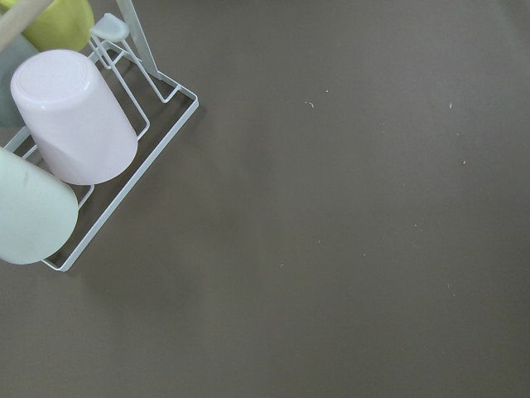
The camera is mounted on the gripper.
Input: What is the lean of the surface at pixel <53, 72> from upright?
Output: 86 deg.
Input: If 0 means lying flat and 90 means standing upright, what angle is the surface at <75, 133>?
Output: 69 deg.
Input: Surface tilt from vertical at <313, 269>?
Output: 90 deg.
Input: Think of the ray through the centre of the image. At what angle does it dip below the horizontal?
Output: 74 deg.
